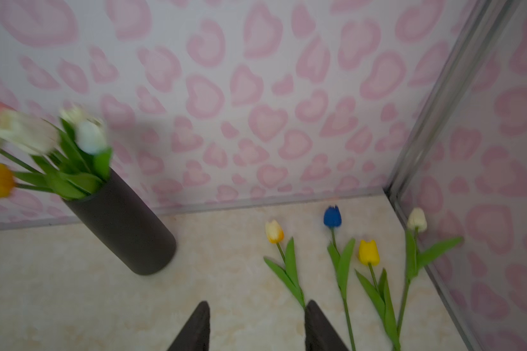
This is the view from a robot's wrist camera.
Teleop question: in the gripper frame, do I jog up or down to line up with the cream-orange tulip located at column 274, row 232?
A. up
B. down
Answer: B. down
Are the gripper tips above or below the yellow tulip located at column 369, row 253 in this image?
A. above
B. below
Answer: B. below
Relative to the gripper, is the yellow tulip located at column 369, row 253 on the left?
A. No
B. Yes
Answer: A. No
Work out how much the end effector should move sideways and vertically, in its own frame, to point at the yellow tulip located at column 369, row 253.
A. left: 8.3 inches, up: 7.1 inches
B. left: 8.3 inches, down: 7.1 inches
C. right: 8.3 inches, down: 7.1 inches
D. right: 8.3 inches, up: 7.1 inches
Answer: C. right: 8.3 inches, down: 7.1 inches
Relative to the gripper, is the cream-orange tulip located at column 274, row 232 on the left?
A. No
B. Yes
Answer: A. No
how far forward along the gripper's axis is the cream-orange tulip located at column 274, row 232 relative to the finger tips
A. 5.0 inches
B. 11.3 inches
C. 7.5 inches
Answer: B. 11.3 inches
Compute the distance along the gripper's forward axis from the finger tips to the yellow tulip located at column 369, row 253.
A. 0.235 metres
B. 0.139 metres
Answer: A. 0.235 metres
